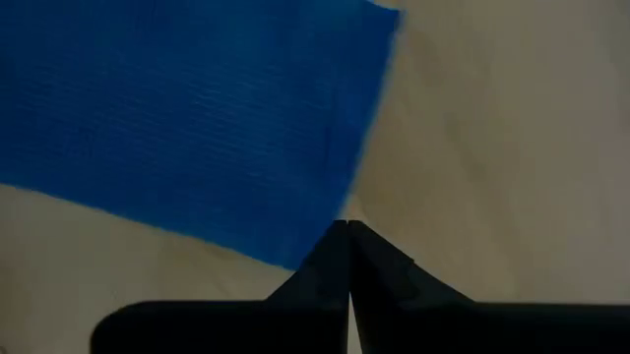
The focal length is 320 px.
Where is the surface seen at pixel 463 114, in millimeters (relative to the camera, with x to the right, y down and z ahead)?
(56, -25, 123)

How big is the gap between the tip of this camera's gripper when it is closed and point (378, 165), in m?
0.03

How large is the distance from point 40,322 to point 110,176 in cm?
6.6

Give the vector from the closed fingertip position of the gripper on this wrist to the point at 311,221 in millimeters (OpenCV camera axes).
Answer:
(-13, -2, 14)

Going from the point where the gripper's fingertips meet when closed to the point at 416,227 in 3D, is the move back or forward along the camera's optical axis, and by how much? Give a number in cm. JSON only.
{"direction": "forward", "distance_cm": 1.9}

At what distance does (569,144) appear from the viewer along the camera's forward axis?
127 mm

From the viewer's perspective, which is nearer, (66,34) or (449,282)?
(66,34)

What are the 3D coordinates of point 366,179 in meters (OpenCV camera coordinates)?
(0.019, 0.000, 0.124)

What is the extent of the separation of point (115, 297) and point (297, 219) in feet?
0.26

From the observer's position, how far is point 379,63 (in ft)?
0.38

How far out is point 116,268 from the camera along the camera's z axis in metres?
0.12

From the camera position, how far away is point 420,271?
69 mm

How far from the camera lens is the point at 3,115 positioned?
0.11 meters

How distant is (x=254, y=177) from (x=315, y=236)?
0.107ft

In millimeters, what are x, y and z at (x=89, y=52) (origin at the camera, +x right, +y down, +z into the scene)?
(-80, -44, 111)

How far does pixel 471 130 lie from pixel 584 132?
47 millimetres

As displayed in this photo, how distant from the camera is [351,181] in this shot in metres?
0.12

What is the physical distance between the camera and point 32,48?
110 millimetres

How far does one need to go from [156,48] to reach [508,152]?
13.8 centimetres

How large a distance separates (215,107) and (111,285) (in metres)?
0.08

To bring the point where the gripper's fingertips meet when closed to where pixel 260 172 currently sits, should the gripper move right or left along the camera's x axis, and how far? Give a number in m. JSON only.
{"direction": "left", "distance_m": 0.032}

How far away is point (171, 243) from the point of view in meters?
0.12

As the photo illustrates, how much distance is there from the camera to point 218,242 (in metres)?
0.12

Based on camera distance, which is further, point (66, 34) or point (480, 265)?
point (480, 265)
